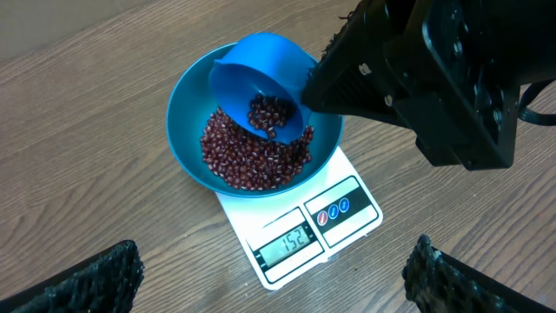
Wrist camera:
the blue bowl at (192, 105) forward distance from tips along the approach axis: 22.2 cm
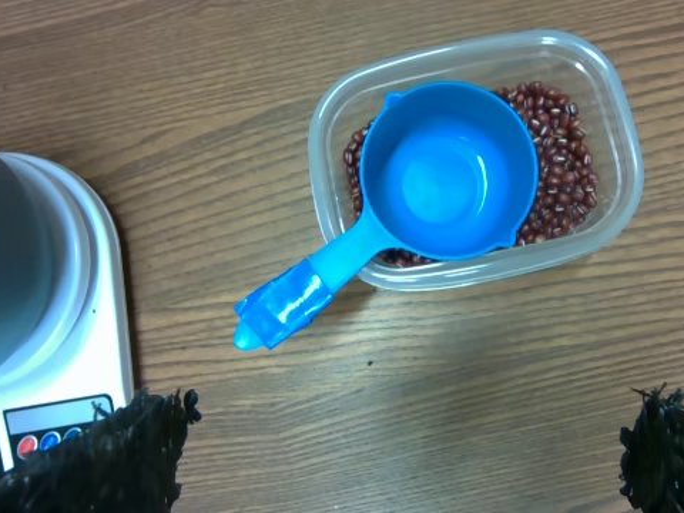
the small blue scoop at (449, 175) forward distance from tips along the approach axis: 18.5 cm
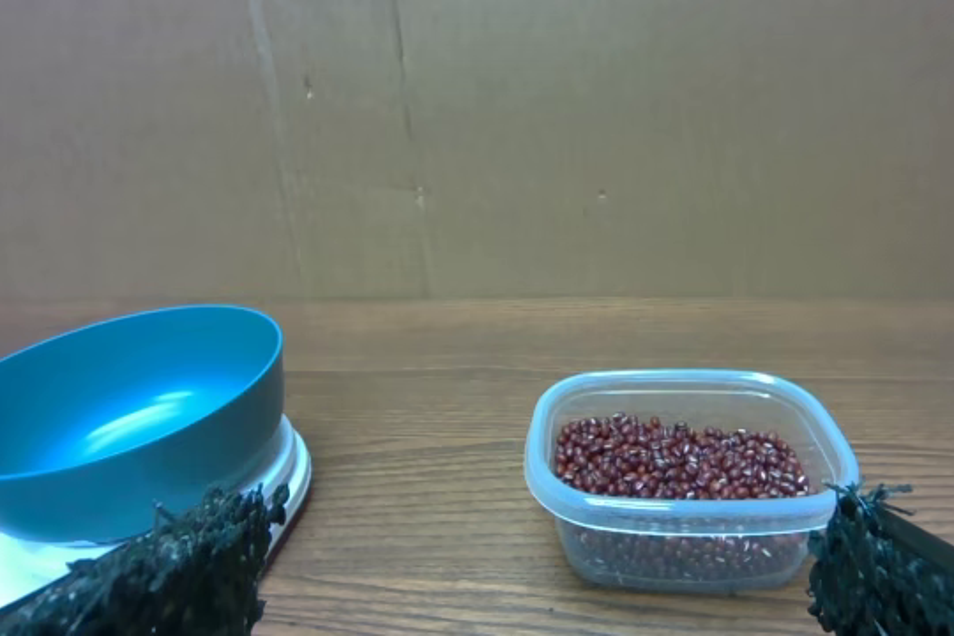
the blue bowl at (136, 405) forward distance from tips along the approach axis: 24.1 cm
